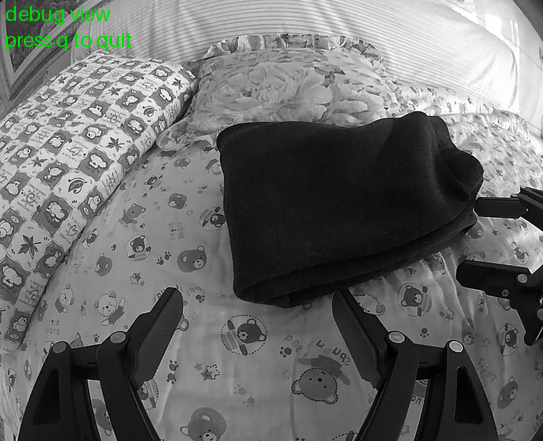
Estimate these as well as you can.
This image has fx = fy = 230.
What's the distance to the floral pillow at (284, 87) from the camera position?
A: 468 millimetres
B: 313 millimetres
B: 313 millimetres
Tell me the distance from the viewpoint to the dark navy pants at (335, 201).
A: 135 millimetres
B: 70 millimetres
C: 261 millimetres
A: 135 millimetres
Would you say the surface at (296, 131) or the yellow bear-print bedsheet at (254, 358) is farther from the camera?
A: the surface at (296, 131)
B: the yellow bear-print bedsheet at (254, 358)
A: the surface at (296, 131)
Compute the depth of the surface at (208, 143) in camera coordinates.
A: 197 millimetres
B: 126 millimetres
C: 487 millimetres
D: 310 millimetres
D: 310 millimetres
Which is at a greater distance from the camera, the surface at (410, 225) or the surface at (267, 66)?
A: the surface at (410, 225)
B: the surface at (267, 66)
B: the surface at (267, 66)
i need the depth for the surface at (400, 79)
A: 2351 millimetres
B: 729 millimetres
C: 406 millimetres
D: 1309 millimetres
C: 406 millimetres
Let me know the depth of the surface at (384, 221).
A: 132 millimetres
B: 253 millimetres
A: 132 millimetres
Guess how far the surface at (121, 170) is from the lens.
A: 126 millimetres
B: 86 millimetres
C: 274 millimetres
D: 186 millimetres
C: 274 millimetres
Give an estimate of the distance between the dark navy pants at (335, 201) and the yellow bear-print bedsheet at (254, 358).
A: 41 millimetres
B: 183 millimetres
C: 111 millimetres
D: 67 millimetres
C: 111 millimetres
